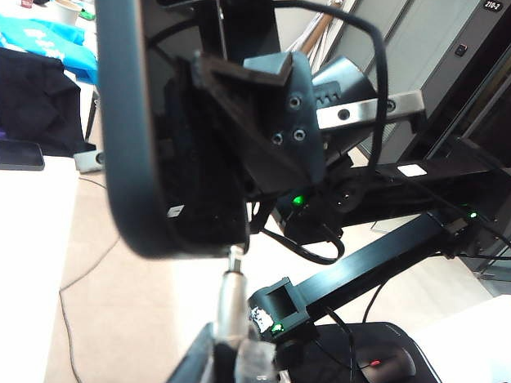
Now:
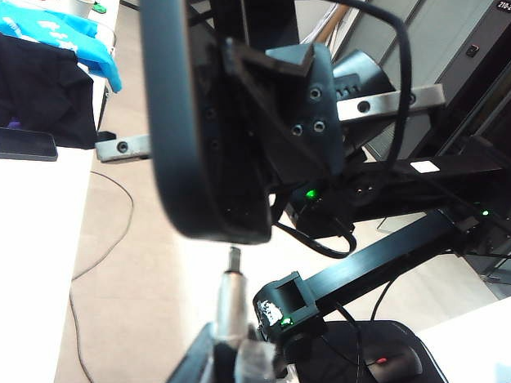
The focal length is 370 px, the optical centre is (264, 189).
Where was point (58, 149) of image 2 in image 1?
[45, 158]
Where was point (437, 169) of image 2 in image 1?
[424, 172]
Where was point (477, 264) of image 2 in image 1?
[471, 262]
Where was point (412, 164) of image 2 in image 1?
[399, 168]
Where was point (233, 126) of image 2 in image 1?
[203, 142]
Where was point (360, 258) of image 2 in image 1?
[351, 262]
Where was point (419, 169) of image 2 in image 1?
[406, 173]
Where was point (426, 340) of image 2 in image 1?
[419, 340]
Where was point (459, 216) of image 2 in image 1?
[448, 218]
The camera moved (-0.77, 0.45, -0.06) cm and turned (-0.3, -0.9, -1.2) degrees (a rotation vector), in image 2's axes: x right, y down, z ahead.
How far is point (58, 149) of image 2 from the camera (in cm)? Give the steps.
In image 1: (45, 158)
Lens distortion: small
Corrected for the turn = (45, 158) rotated by (0.3, 0.9, 1.2) degrees = (53, 152)
Shift in x = 53 - 58 = -5 px, too small to triangulate
Estimated depth ≈ 63.1 cm
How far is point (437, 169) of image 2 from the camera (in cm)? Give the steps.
In image 1: (424, 172)
Lens distortion: small
Corrected for the turn = (424, 172) rotated by (0.3, 0.9, 1.2) degrees = (431, 173)
Shift in x = 431 - 437 = -6 px, too small to triangulate
Estimated depth ≈ 37.0 cm
